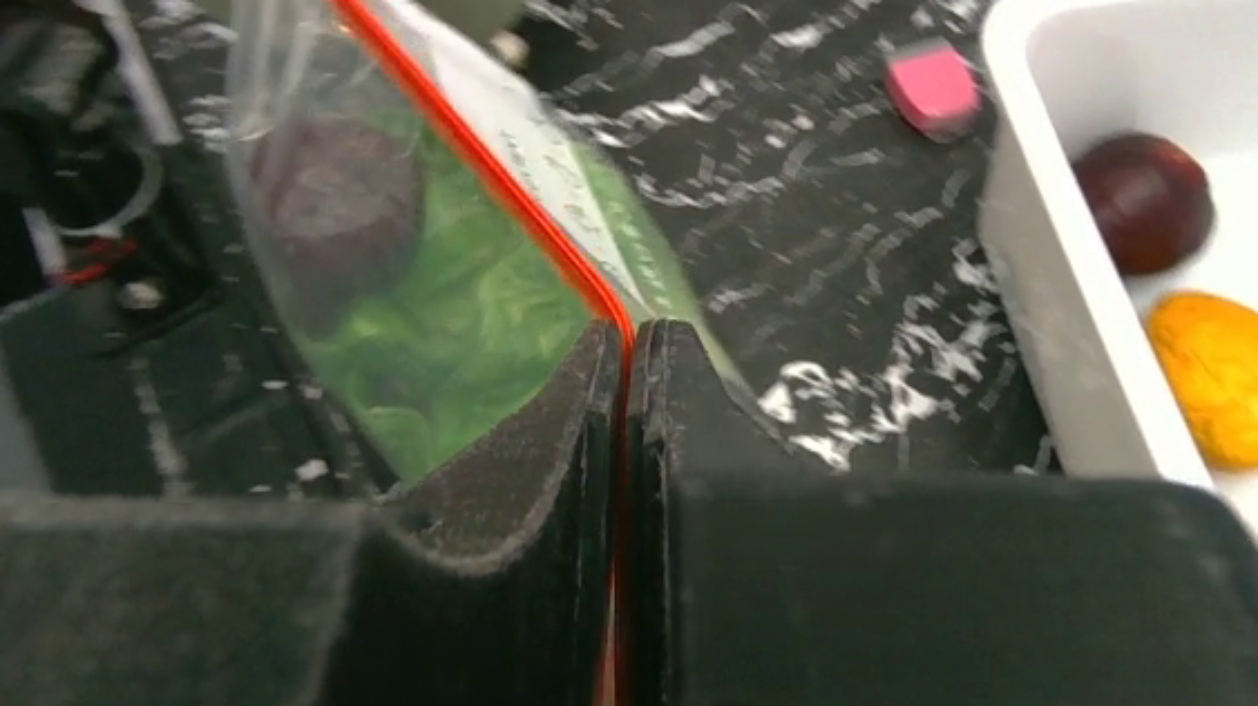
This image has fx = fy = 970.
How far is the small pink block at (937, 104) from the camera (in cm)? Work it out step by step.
Real size ≈ 5.9 cm
Edge pixels: (918, 45), (949, 138)
Apparent size = √((949 − 918)² + (138 − 45)²) = 98 px
Depth = focal length × real size ÷ apparent size = 970 × 5.9 ÷ 98 = 58.4 cm
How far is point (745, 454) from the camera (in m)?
0.089
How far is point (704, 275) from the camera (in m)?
0.518
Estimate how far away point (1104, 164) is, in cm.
47.0
